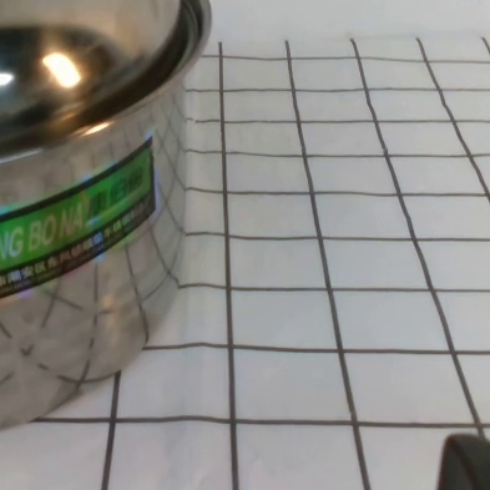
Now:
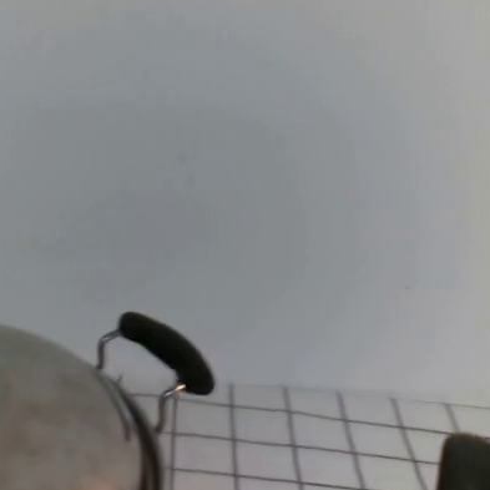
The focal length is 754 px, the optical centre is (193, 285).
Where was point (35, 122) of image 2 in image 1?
out of view
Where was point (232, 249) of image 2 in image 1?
out of view
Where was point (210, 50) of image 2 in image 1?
out of view
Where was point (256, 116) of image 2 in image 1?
out of view
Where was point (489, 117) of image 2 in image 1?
out of view
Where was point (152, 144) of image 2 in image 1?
out of view
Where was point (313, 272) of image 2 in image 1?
out of view
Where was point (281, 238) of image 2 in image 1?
out of view
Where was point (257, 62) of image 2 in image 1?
out of view
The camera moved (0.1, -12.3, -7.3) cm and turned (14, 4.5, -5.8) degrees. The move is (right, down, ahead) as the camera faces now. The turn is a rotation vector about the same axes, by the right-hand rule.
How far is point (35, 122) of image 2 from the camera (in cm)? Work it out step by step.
In image 1: out of view, so can't triangulate
Depth by eye: about 52.8 cm
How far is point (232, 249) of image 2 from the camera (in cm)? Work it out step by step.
In image 1: out of view, so can't triangulate
Depth by eye: about 58.2 cm
